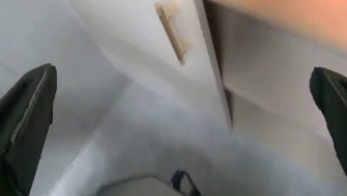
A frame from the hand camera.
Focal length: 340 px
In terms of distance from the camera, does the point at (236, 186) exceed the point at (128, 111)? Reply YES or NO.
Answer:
NO
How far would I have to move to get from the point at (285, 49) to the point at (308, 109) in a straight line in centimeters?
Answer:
roughly 12.9 cm
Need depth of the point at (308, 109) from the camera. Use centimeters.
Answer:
roughly 65.9 cm
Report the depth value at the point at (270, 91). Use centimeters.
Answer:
roughly 68.9 cm
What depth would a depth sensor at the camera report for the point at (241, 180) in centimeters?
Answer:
roughly 102.3 cm
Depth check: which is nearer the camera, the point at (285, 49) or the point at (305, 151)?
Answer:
the point at (285, 49)
